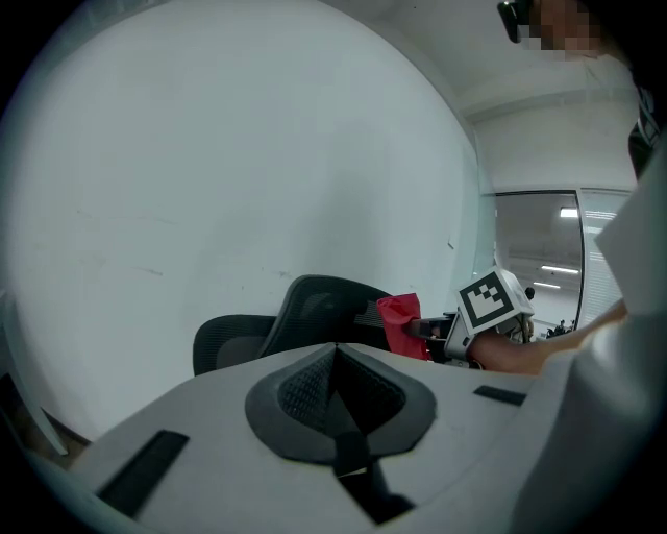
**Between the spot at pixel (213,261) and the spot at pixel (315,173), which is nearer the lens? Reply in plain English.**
Looking at the spot at pixel (315,173) and the spot at pixel (213,261), the camera sits closer to the spot at pixel (213,261).

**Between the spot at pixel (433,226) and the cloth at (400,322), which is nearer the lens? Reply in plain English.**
Looking at the cloth at (400,322) and the spot at pixel (433,226), the camera sits closer to the cloth at (400,322).

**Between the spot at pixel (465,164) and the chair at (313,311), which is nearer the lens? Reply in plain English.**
Looking at the chair at (313,311) and the spot at pixel (465,164), the camera sits closer to the chair at (313,311).

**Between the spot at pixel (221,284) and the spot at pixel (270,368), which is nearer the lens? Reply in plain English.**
Looking at the spot at pixel (270,368) and the spot at pixel (221,284), the camera sits closer to the spot at pixel (270,368).

